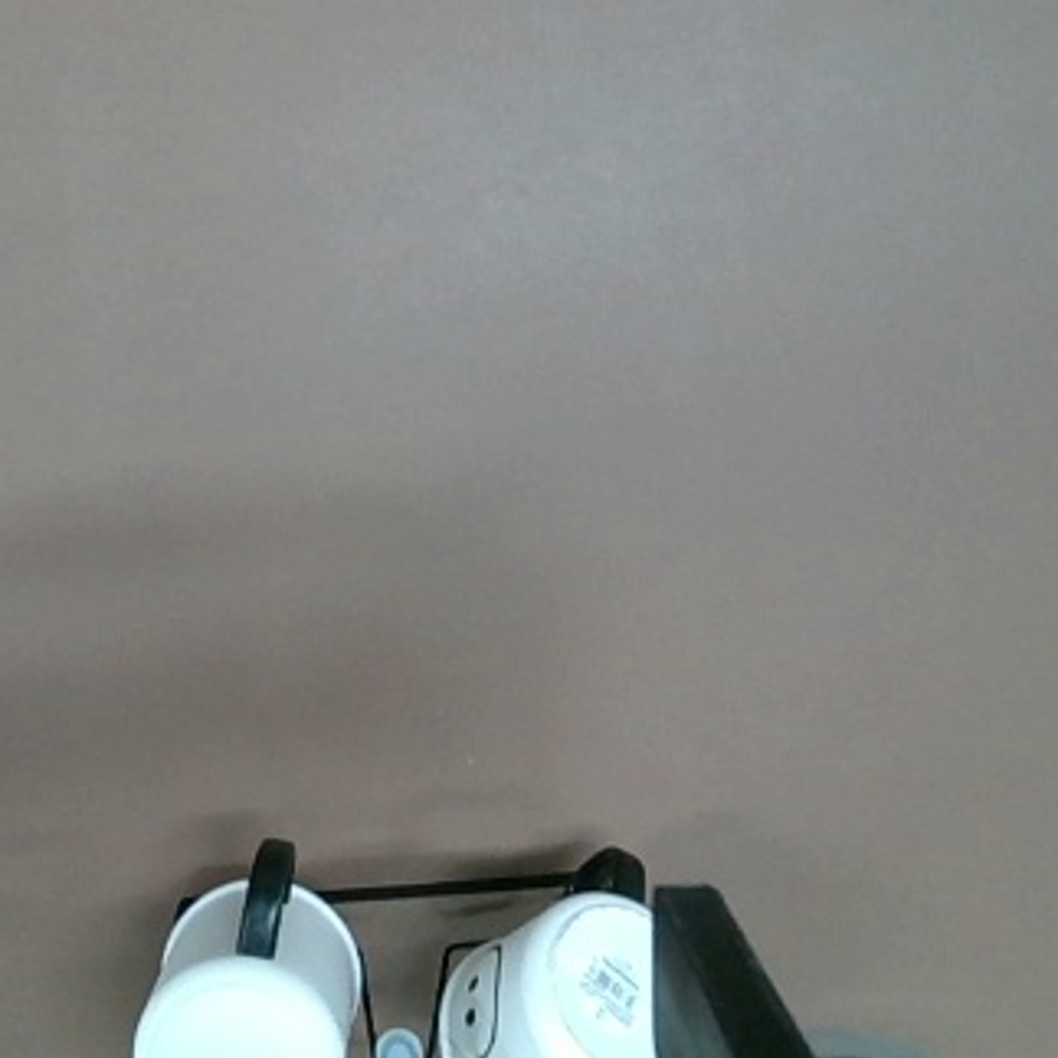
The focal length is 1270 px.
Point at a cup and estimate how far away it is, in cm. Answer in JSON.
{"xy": [250, 1010], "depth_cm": 50.7}
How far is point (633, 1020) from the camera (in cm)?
48.6
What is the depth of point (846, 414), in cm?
63.0
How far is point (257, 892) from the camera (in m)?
0.556
